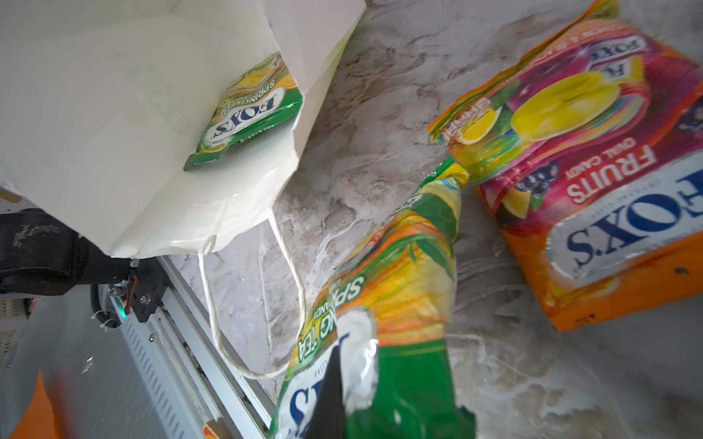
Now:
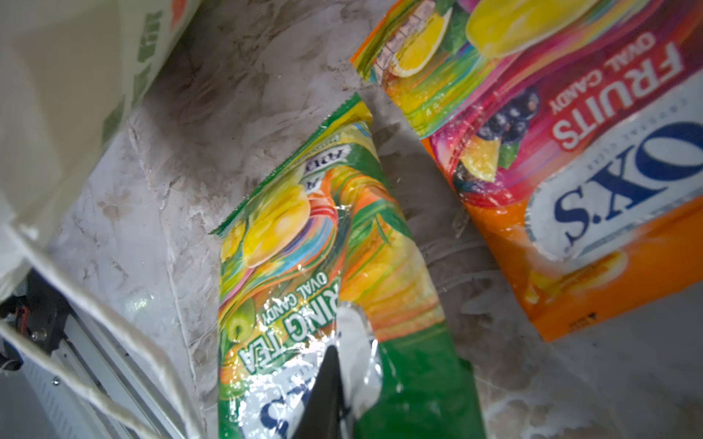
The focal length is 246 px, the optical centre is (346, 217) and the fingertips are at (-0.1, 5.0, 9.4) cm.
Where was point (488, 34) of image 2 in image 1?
[526, 126]
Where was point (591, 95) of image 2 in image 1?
[594, 170]
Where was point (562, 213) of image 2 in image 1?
[573, 245]
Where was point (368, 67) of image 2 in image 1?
[437, 132]
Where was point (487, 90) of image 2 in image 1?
[523, 159]
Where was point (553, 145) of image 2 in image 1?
[567, 199]
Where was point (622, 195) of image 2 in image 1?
[617, 237]
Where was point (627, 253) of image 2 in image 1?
[619, 277]
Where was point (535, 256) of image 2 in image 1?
[553, 272]
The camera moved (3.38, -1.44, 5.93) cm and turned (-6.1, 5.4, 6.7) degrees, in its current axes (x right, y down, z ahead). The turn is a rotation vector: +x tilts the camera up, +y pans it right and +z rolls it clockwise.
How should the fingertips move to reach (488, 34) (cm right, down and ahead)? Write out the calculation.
Same point in image 1: (526, 126)
Lens distortion: small
Corrected for the turn = (526, 126) rotated by (6.1, -5.4, -6.7) degrees = (487, 82)
Parallax in y = 82 − 34 = 48 px
Pixels from centre = 82 − 217 = -135 px
Depth = (focal length × move down − pixels from centre × move ahead) / parallax = (246 × (-1.44) − (-135) × 5.93) / 48 = (-354.24 − (-800.55)) / 48 = 446.31 / 48 = 9.3 cm
Right of the camera ≈ 5.4 cm
Down from the camera ≈ -6.5 cm
From the fingertips = (right, down, depth) − fingertips = (5.4, -6.5, 9.3) − (-0.1, 5.0, 9.4) = (5.5, -11.5, -0.1) cm
Is that point where the fingertips would close? no
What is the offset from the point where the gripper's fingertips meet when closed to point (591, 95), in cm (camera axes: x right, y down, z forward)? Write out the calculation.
Same point in image 1: (594, 170)
Lens distortion: small
Corrected for the turn = (594, 170) rotated by (6.1, -5.4, -6.7) degrees = (550, 121)
Parallax in x = 550 − 591 = -41 px
Pixels from centre = 550 − 346 = 204 px
Depth = (focal length × move right − pixels from centre × move ahead) / parallax = (246 × 3.38 − 204 × 5.93) / (-41) = (831.48 − 1209.72) / (-41) = -378.24 / (-41) = 9.2 cm
Right of the camera ≈ 9.2 cm
Down from the camera ≈ -4.3 cm
From the fingertips = (right, down, depth) − fingertips = (9.2, -4.3, 9.2) − (-0.1, 5.0, 9.4) = (9.3, -9.3, -0.2) cm
Is that point where the fingertips would close? no
